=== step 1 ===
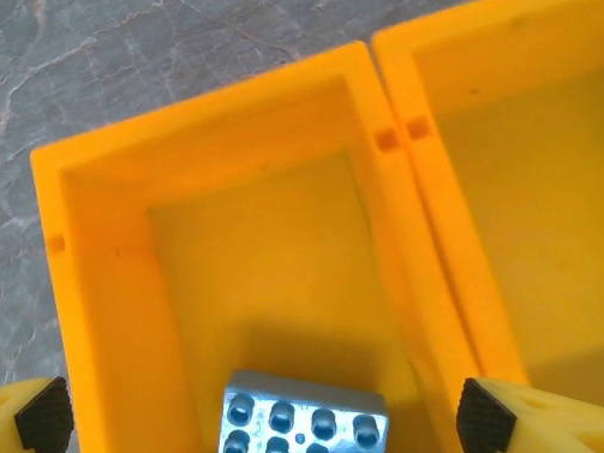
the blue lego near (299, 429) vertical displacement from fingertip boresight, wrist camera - Down 3.2 inches.
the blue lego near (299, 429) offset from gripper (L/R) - Right 0.6 inches.
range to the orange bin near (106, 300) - 6.5 inches.
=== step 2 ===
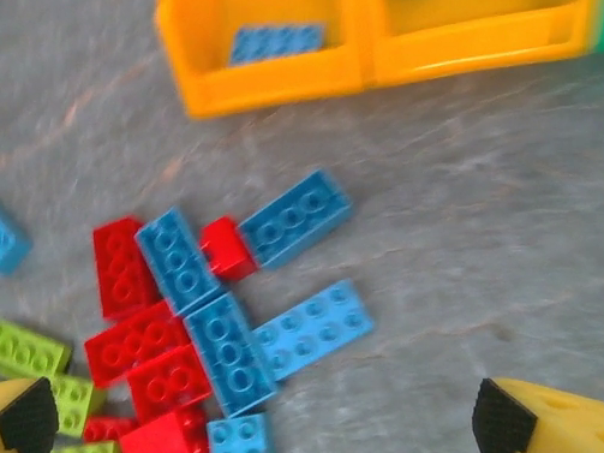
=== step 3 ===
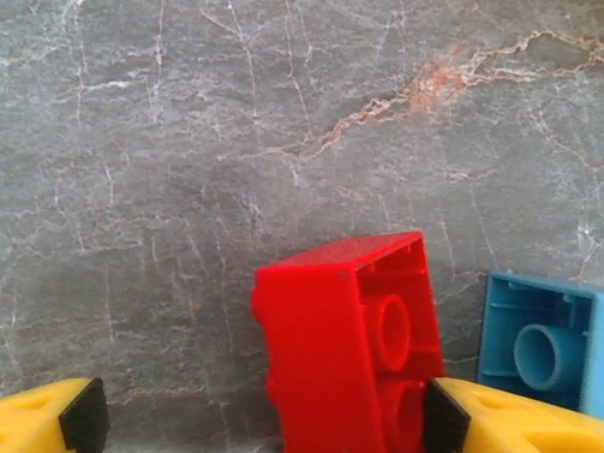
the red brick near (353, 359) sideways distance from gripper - Right 0.5 inches.
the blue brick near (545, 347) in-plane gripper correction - Right 2.3 inches / up 0.3 inches.
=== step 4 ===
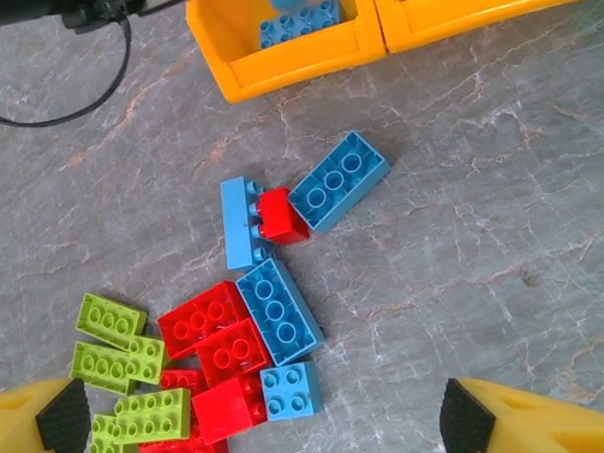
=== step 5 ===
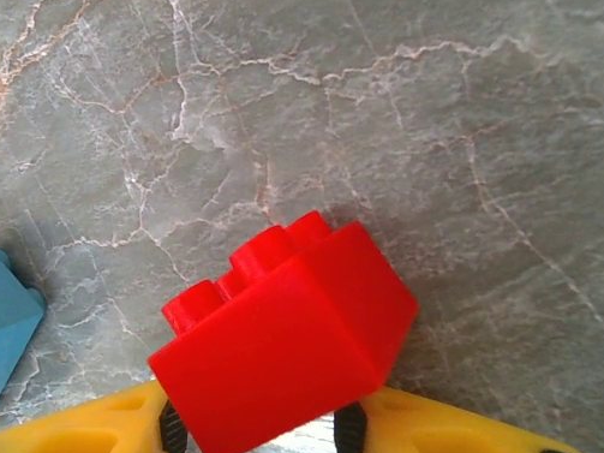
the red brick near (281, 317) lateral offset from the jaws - Right 0.1 inches.
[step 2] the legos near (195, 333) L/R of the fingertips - Left.
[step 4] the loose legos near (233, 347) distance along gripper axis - 7.0 inches.
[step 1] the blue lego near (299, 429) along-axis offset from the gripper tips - 2.4 inches.
